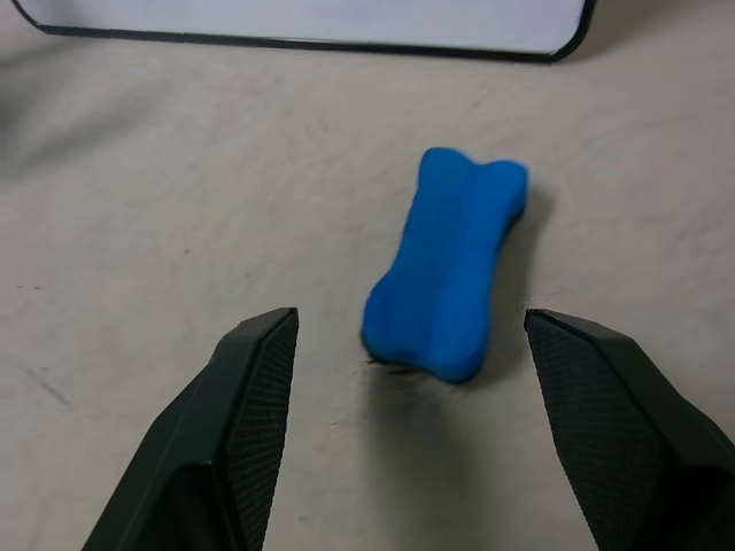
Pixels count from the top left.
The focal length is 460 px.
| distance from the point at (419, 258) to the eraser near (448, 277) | 11 mm |
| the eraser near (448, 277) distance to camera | 128 mm |
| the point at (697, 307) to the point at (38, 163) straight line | 253 mm |
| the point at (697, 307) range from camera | 124 mm |
